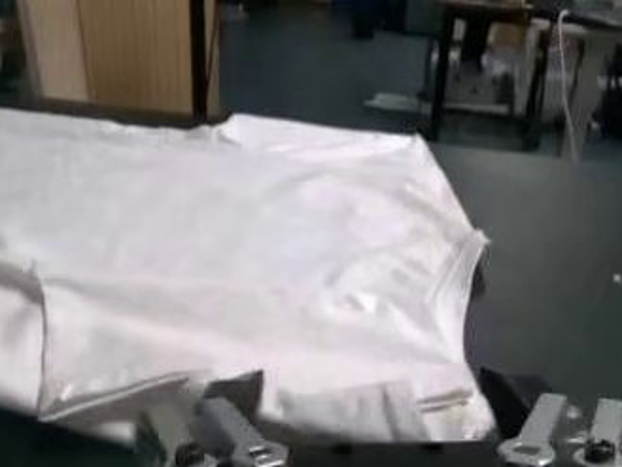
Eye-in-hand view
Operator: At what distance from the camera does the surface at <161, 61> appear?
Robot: 1964 mm.
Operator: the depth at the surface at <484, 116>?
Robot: 3494 mm.
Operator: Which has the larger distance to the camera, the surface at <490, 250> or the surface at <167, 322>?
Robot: The surface at <490, 250>.
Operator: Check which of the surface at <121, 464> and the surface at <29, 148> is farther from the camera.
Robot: The surface at <29, 148>.
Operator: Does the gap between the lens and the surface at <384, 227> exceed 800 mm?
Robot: No.
